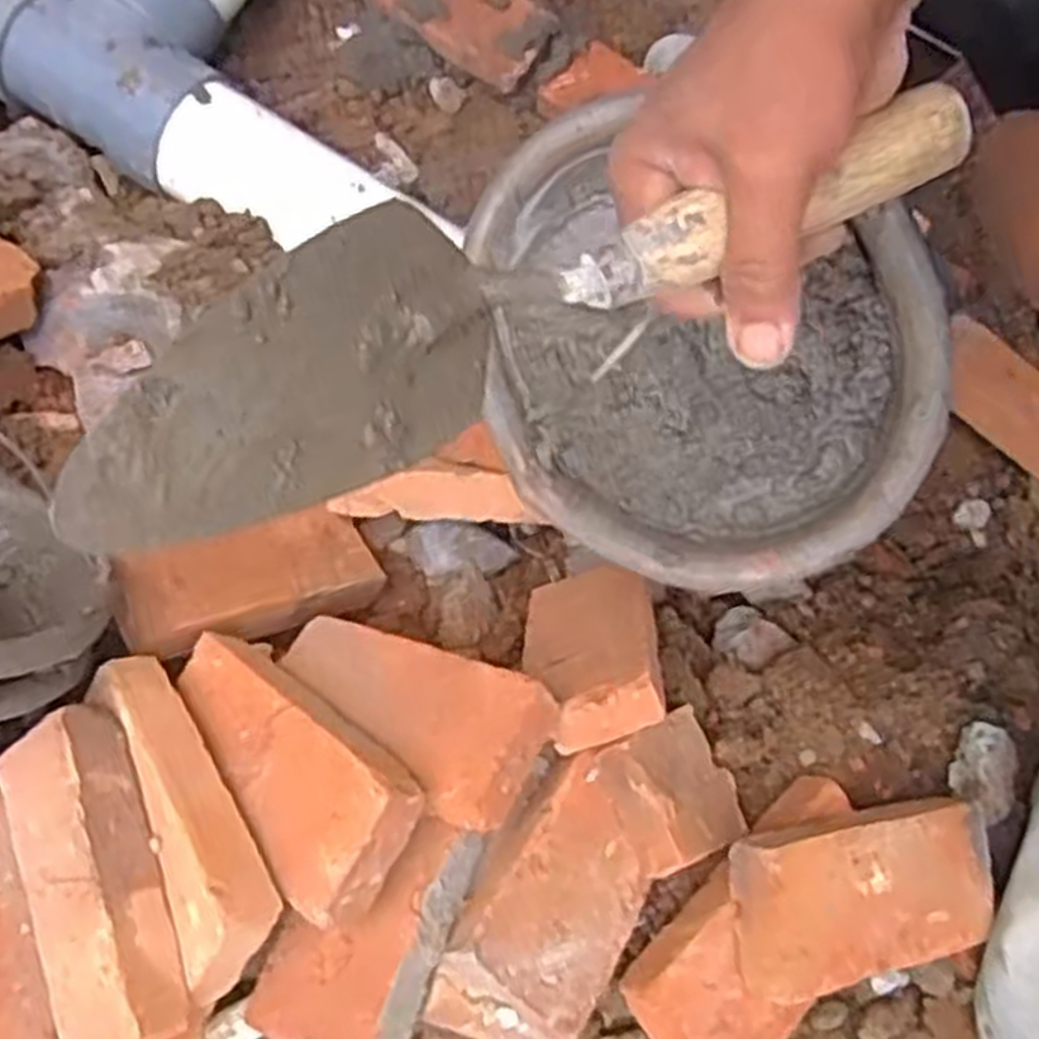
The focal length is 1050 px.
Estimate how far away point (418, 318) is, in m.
0.31
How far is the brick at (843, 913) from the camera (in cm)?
66.5
